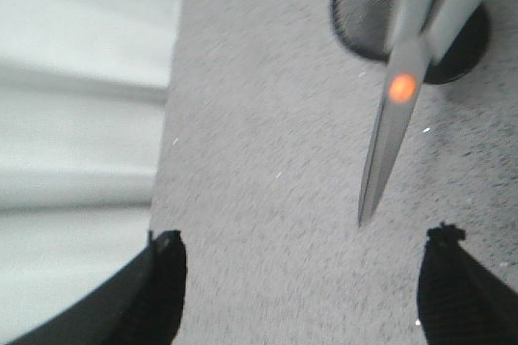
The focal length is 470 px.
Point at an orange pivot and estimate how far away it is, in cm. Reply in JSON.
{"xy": [403, 88], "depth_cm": 20.5}
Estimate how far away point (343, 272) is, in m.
0.419
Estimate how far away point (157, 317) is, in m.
0.093
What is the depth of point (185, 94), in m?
0.580
